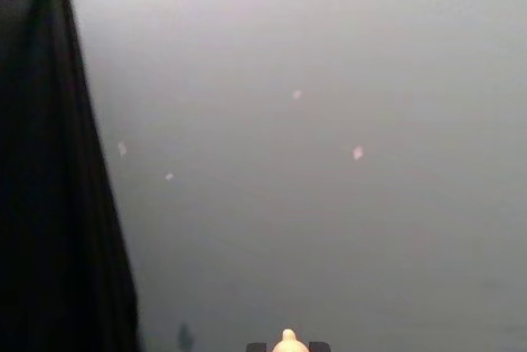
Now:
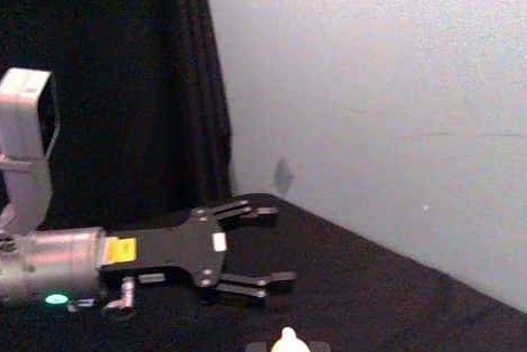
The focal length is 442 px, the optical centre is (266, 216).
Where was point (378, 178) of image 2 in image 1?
[263, 340]
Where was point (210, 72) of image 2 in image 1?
[115, 246]
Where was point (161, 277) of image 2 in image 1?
out of view
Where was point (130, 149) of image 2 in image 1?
[35, 325]
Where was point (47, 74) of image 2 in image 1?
out of view
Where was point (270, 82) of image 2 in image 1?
[167, 256]
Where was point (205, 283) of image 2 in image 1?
out of view
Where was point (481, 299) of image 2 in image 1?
out of view
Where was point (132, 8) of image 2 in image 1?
[40, 197]
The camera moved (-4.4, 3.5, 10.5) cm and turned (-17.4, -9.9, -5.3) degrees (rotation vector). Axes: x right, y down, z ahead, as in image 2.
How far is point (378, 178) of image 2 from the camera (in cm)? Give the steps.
In image 1: (263, 340)
Lens distortion: small
Without the rotation = (263, 340) rotated by (17.4, 9.9, 5.3) degrees = (334, 206)
Disparity in x = 334 − 378 = -44 px
Pixels from centre = 334 − 266 = 68 px
Depth = (focal length × move right − pixels from centre × move ahead) / disparity = (442 × (-4.4) − 68 × 10.5) / (-44) = (-1944.8 − 714) / (-44) = -2658.8 / (-44) = 60.4 cm
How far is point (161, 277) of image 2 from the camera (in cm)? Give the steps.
In image 1: out of view, so can't triangulate
Estimated depth ≈ 34.3 cm
